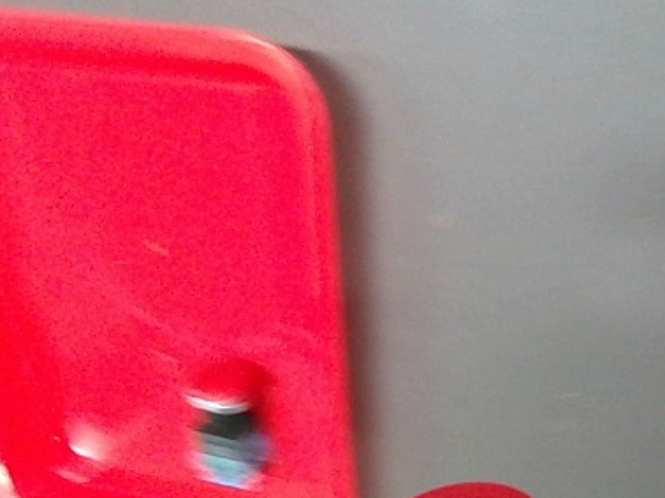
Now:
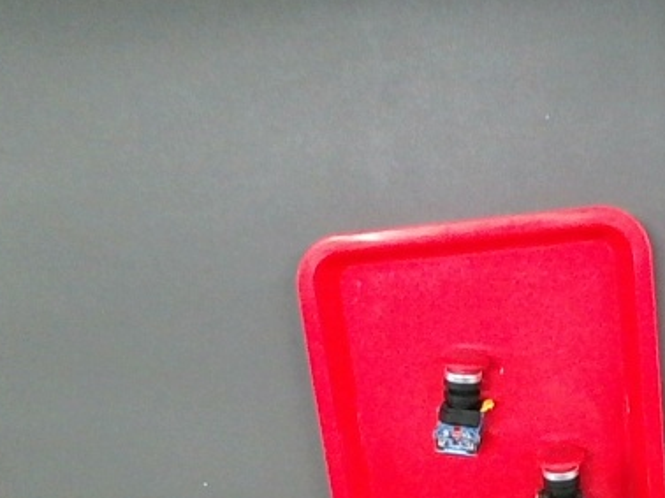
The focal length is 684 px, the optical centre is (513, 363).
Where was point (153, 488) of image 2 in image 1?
out of view
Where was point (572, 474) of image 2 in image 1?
[224, 403]
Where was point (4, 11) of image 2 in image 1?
out of view
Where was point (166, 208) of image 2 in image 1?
out of view
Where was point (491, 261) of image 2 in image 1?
[124, 85]
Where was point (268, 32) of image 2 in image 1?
out of view
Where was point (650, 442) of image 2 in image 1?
[322, 387]
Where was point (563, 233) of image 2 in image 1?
[208, 63]
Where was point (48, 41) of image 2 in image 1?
out of view
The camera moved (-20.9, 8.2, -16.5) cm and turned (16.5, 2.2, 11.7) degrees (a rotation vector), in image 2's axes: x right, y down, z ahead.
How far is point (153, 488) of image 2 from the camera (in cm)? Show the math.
In image 1: out of view, so can't triangulate
Depth by eye: about 58.9 cm
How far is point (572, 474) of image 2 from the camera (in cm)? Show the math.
In image 1: (224, 403)
Lens distortion: small
With the camera's turn undone = (224, 403) rotated by (-16.5, -2.2, -11.7) degrees = (206, 680)
Shift in x = 206 - 572 = -366 px
Pixels from centre = 206 - 513 = -307 px
Depth = (focal length * move right - pixels from centre * move ahead) / shift = (684 * (-20.9) - (-307) * (-16.5)) / (-366) = (-14295.6 - 5065.5) / (-366) = -19361.1 / (-366) = 52.9 cm
